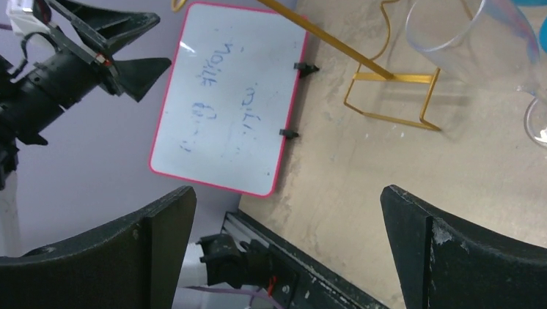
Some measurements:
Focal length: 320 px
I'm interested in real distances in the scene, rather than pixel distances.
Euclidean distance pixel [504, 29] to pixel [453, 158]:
23 cm.
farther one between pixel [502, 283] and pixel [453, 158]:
Pixel [453, 158].
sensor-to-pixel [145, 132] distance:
80 cm.
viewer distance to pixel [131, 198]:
80 cm.
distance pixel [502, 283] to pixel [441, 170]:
36 cm.
